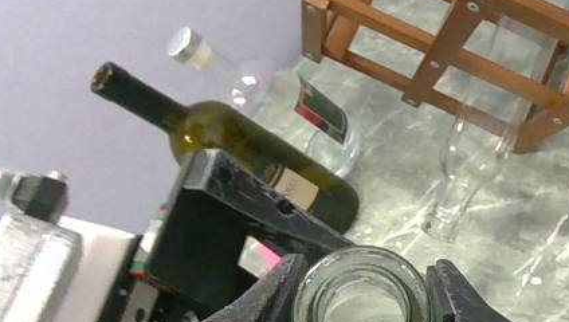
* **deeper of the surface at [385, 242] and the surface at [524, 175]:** the surface at [385, 242]
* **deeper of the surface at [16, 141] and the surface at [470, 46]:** the surface at [16, 141]
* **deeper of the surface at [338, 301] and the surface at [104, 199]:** the surface at [104, 199]
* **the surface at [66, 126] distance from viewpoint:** 78 cm
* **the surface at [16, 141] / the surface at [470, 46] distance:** 56 cm
